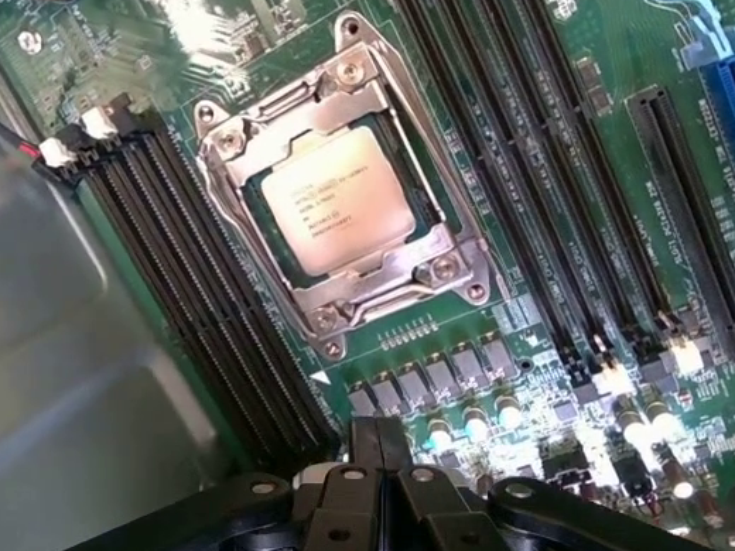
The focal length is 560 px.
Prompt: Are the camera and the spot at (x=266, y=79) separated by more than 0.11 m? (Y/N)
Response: Y

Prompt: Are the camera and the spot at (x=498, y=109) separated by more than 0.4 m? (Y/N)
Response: N

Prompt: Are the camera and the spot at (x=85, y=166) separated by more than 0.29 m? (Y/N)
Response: N

